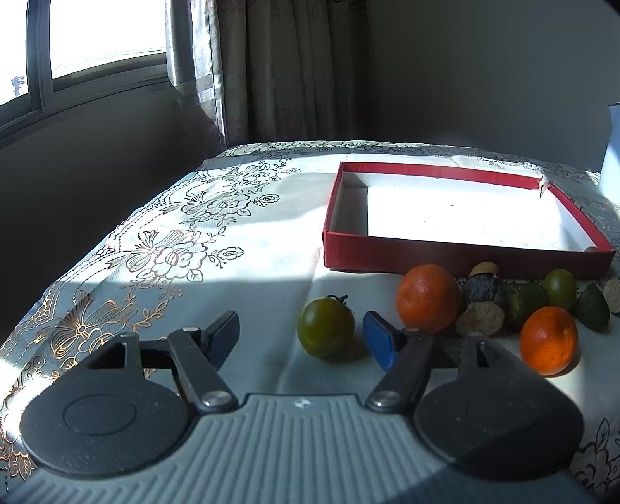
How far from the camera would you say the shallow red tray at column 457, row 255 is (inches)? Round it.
8
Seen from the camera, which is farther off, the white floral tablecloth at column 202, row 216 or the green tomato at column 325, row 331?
white floral tablecloth
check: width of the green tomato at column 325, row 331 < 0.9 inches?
nope
